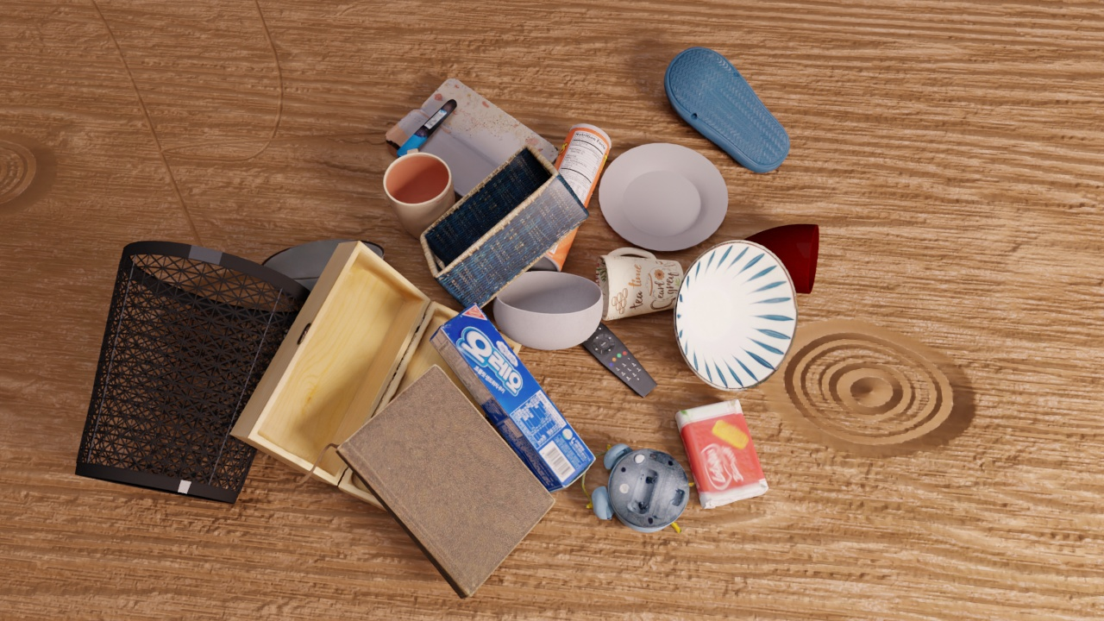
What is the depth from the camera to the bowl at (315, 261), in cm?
99.9
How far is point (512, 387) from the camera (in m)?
0.87
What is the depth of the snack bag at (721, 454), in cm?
91.5
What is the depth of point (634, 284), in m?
0.97
